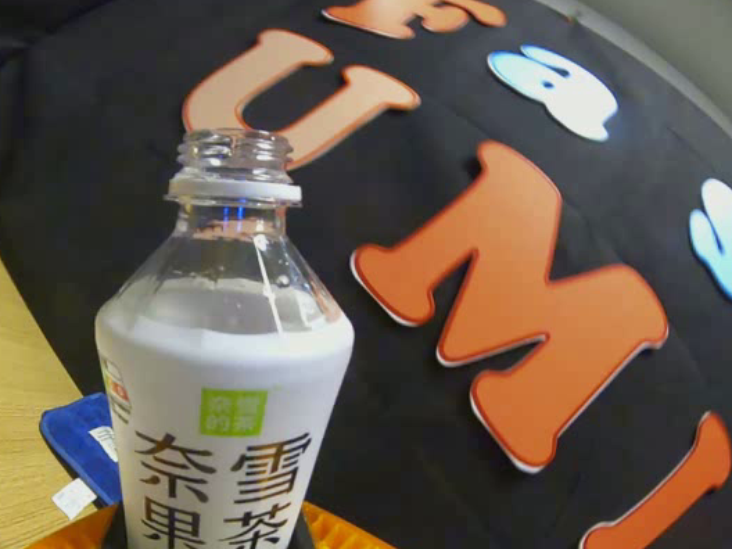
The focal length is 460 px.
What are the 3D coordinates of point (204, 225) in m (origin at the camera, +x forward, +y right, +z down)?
(0.084, -0.032, -0.012)

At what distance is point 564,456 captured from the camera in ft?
1.41

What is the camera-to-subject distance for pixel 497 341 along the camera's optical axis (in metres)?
0.47

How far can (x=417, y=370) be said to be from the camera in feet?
1.50

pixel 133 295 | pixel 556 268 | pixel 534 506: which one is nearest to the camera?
pixel 133 295

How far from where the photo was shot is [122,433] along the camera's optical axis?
0.08 meters

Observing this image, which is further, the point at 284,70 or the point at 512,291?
the point at 284,70

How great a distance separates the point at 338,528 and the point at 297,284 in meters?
0.09

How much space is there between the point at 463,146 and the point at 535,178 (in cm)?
10.9

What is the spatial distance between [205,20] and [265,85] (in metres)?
0.23

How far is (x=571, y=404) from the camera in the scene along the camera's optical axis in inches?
17.66

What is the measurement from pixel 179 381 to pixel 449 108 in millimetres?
637

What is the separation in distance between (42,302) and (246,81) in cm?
46.8

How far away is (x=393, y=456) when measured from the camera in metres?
0.43

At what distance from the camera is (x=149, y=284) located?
7.8 centimetres

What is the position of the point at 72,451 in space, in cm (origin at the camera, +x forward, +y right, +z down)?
(26.9, -22.4, 16.2)

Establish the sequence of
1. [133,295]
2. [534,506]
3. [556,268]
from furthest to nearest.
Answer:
1. [556,268]
2. [534,506]
3. [133,295]

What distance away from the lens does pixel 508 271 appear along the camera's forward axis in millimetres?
502

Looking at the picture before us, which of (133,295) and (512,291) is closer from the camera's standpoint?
(133,295)

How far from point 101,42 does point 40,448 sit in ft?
2.40

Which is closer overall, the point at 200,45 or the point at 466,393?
the point at 466,393

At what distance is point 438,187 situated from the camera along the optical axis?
541 millimetres

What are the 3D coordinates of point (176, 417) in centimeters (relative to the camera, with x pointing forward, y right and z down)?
(7.1, -3.3, 3.0)
